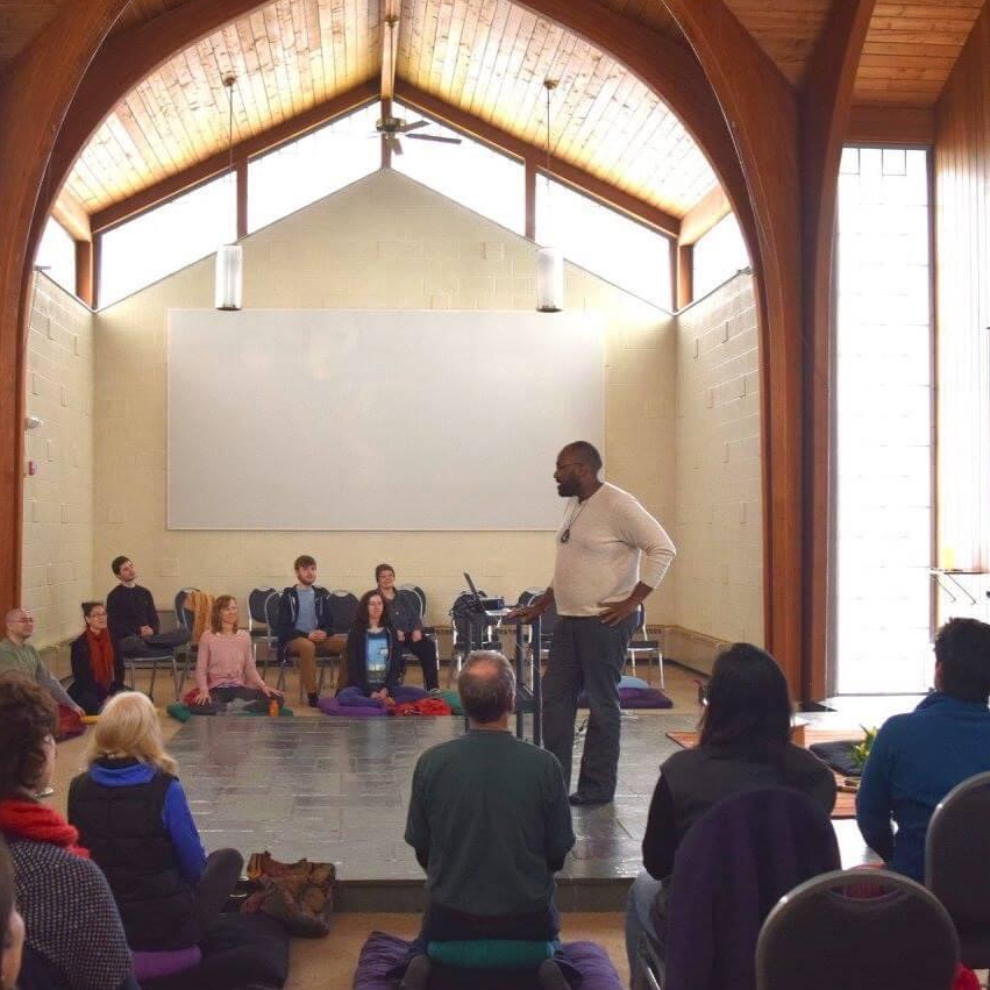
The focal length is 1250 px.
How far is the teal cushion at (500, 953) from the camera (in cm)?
304.3
